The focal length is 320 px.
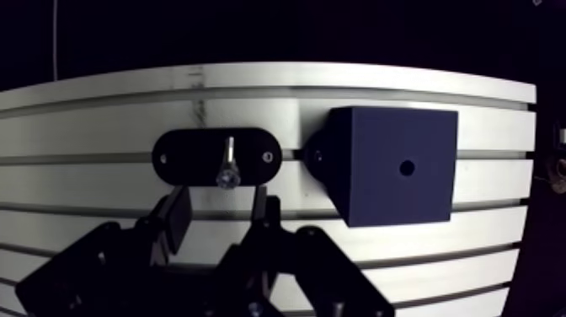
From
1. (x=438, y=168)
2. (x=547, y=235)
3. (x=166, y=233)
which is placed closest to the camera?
(x=166, y=233)

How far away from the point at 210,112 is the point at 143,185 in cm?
8.6

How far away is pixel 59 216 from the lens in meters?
0.261

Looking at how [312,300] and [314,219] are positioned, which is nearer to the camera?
[312,300]

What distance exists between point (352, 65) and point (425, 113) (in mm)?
85

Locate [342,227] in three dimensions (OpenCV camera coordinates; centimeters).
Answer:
(5.3, 5.1, 26.8)

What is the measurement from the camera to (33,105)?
0.247 metres

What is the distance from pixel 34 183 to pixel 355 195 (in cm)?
30.0

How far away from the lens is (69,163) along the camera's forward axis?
25.4cm

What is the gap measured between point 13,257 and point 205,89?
0.983ft

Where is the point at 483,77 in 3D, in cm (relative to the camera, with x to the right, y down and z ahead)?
(19.1, -8.4, 25.0)

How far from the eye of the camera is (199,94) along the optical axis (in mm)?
252

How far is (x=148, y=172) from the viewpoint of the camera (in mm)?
257

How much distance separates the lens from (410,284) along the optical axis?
0.919ft

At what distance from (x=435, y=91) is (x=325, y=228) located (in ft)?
0.498

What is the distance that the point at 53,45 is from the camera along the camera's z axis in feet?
0.781

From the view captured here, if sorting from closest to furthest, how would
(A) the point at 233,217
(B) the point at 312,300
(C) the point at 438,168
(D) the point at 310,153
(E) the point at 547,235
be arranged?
(B) the point at 312,300 → (C) the point at 438,168 → (D) the point at 310,153 → (A) the point at 233,217 → (E) the point at 547,235

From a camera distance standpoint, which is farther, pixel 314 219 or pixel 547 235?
pixel 547 235

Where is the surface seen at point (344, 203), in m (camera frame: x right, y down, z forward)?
(0.042, 0.023, 0.202)

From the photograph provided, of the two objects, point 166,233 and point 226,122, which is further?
point 226,122

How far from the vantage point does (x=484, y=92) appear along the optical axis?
0.824 ft

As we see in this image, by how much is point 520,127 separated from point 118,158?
38.7 centimetres

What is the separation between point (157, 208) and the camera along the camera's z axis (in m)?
0.154
